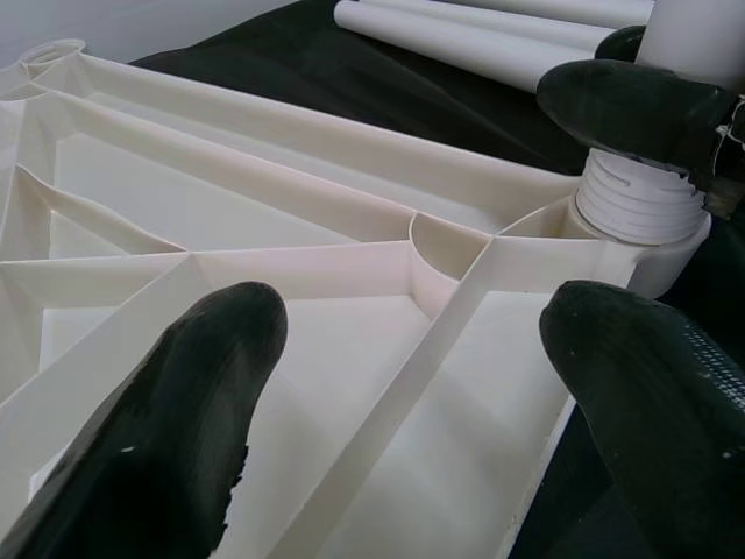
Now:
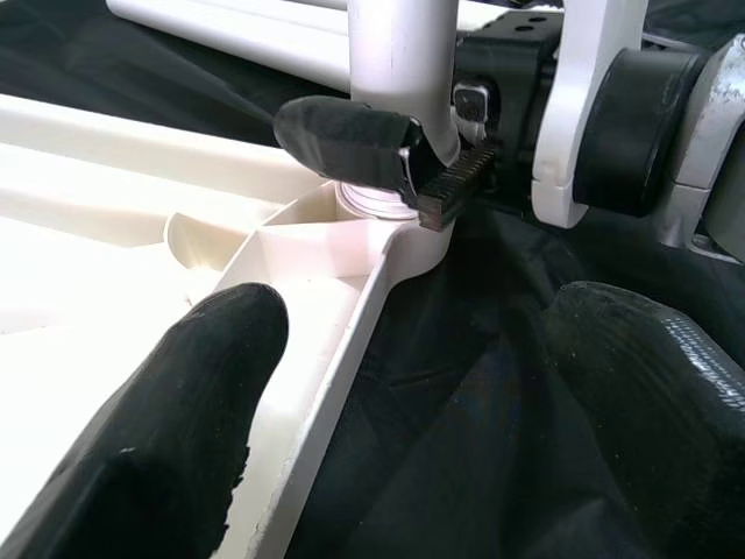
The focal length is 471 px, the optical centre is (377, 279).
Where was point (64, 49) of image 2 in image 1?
[300, 56]
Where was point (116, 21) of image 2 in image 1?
[342, 31]
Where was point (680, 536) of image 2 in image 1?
on the gripper
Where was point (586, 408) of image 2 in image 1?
on the gripper
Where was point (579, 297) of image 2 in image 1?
on the gripper
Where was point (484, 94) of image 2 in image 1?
out of view
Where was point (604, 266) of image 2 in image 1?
out of view
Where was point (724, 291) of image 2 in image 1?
out of view
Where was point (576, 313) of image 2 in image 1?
on the gripper
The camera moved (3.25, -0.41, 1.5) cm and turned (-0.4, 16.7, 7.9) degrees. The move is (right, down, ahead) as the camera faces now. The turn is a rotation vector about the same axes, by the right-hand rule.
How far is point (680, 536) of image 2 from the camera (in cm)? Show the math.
Match in image 1: it moves with the camera, so can't triangulate
Depth by eye: about 6.3 cm
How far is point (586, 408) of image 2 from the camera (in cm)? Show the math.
Match in image 1: it moves with the camera, so can't triangulate
Depth by eye: about 8.7 cm
